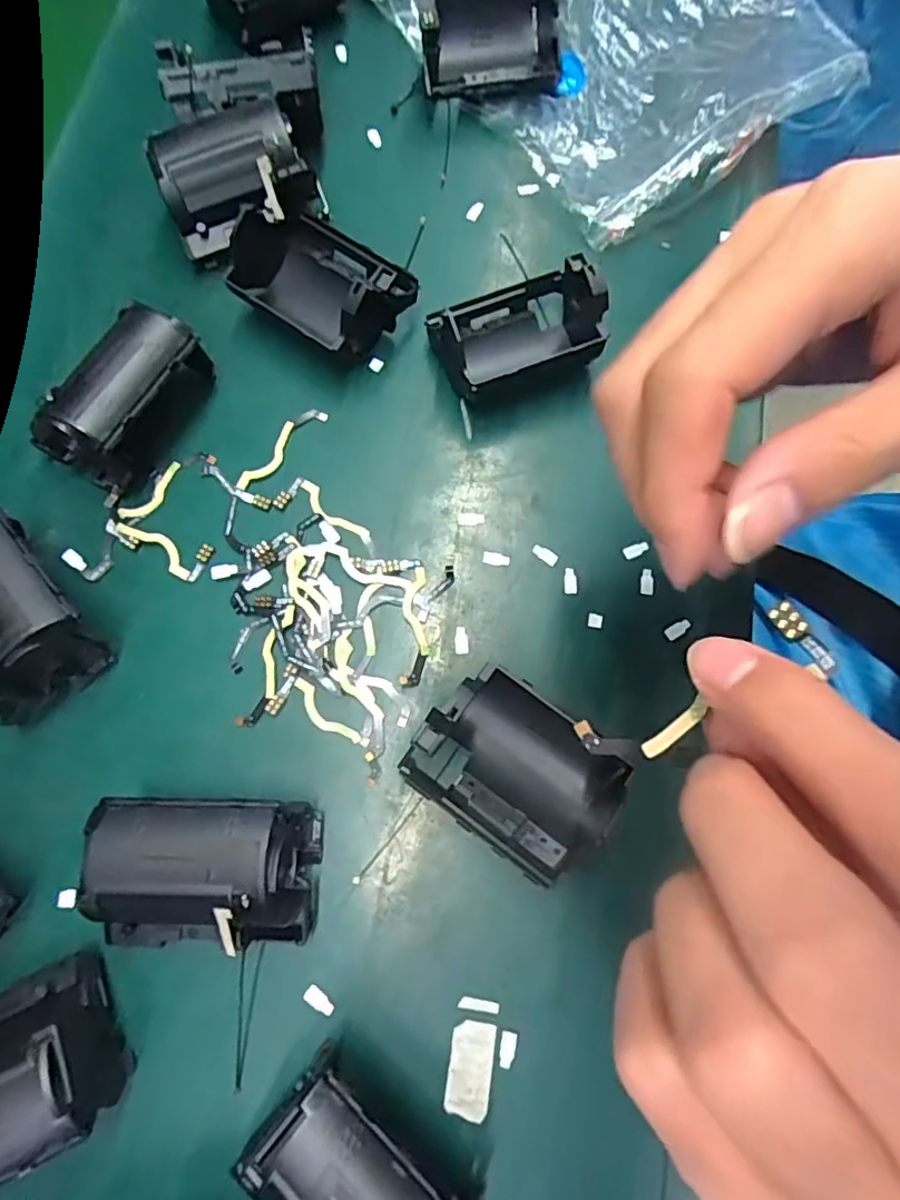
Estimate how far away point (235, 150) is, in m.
0.269
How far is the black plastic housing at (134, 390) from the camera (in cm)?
26.3
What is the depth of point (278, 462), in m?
0.278
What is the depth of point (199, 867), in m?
0.196
